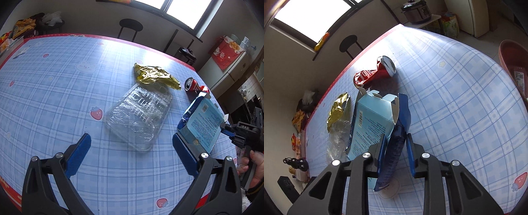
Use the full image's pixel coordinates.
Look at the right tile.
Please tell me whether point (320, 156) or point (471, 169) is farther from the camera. point (320, 156)
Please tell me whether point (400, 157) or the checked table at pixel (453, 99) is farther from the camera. point (400, 157)
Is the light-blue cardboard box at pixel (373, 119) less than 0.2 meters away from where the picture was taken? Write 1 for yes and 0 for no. 1
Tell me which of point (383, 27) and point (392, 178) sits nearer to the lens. point (392, 178)
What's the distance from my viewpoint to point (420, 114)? 0.173 meters
